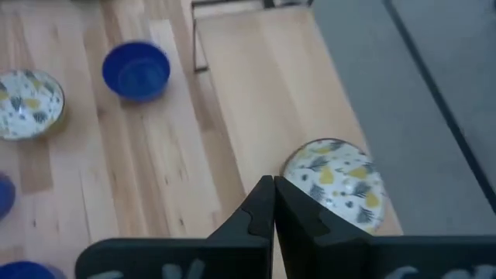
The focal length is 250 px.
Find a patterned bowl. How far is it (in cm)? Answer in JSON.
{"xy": [329, 169], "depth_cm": 32.0}
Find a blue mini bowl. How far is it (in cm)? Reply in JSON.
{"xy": [136, 65], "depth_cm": 50.9}
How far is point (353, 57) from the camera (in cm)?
152.6
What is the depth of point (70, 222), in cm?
41.3
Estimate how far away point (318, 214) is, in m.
0.070
